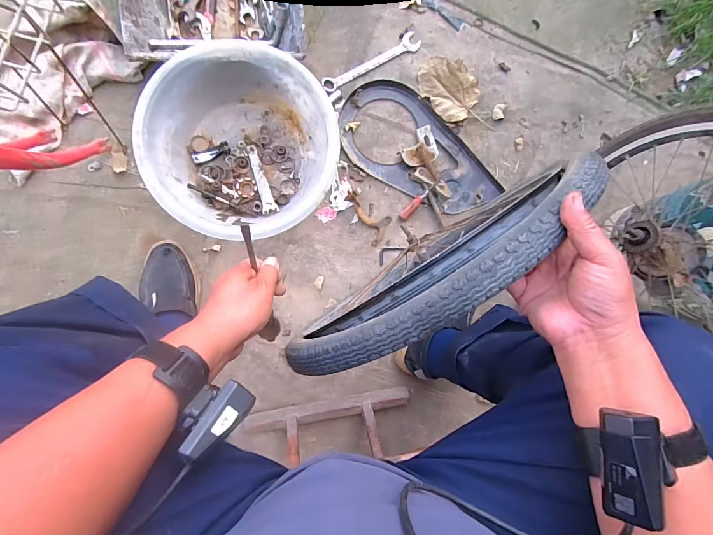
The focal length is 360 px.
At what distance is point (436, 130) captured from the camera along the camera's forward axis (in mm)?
780

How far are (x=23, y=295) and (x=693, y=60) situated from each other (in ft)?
5.082

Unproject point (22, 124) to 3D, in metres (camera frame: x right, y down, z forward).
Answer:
(-0.590, -0.253, 0.643)

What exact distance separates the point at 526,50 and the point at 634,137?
1.078 ft

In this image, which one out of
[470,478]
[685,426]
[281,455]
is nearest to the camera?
[685,426]

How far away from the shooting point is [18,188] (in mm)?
644

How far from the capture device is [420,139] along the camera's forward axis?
30.42 inches

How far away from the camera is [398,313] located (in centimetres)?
32.1

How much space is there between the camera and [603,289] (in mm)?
282

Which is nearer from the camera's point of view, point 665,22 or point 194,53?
point 194,53

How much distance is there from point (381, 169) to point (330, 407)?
0.501m

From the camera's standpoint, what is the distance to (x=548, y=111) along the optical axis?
2.735 ft

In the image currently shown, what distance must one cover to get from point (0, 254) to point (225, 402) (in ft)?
2.064

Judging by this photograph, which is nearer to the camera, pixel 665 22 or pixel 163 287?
pixel 163 287

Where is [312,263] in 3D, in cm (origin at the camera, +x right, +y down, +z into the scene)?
(-9.0, -0.7, 74.1)

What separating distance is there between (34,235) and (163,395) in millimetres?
589

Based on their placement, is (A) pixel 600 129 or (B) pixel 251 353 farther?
(A) pixel 600 129

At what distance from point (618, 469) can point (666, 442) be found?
0.044 meters

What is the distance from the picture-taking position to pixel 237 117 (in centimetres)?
72.4

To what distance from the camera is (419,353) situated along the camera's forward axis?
70.1 cm

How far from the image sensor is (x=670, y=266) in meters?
0.578

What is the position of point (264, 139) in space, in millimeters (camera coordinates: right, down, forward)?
(-183, -253, 722)

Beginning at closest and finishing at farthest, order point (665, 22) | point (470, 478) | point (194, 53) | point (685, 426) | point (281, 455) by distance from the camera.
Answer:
point (685, 426) < point (470, 478) < point (194, 53) < point (281, 455) < point (665, 22)
